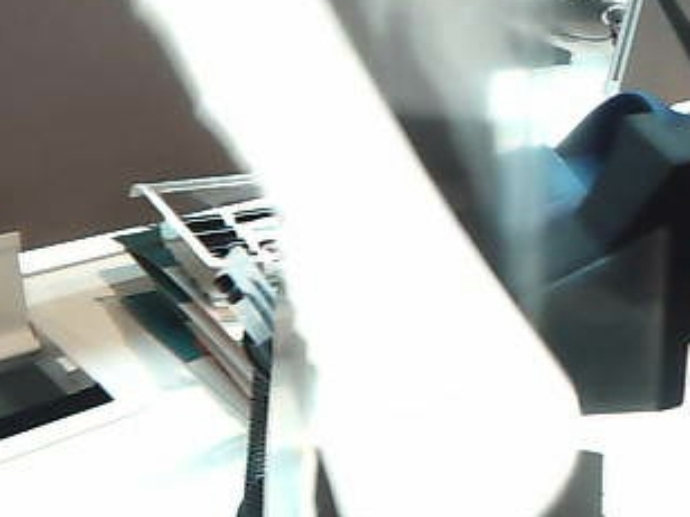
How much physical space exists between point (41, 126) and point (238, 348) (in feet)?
0.584

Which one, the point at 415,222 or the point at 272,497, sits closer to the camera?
the point at 415,222

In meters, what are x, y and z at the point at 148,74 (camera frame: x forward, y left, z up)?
(0.610, 0.115, 0.108)

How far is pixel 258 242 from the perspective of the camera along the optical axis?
0.551 metres

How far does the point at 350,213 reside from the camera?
0.096 m

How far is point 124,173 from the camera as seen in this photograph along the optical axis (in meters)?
0.630

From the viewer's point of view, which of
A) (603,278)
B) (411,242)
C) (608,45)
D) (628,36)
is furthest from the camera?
(608,45)

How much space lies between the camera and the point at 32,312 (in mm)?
600

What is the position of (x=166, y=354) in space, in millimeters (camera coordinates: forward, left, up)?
(573, 99, -54)

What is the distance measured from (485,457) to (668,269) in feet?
0.422

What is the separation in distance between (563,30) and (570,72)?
8.13 inches

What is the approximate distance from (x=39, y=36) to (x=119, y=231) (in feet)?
0.453

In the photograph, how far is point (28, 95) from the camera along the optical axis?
22.29 inches

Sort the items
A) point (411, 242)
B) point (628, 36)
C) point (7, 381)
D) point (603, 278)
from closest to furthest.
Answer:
point (411, 242)
point (603, 278)
point (7, 381)
point (628, 36)

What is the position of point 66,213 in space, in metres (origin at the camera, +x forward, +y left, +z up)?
(0.617, 0.165, 0.026)

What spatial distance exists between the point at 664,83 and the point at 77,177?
593mm

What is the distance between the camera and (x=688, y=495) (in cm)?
50.4

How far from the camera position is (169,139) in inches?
25.25

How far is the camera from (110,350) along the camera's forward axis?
22.52 inches

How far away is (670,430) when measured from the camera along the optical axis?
554 millimetres

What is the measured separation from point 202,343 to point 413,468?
1.635 ft

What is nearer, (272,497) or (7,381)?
(272,497)

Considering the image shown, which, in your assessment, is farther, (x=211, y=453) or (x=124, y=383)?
(x=124, y=383)
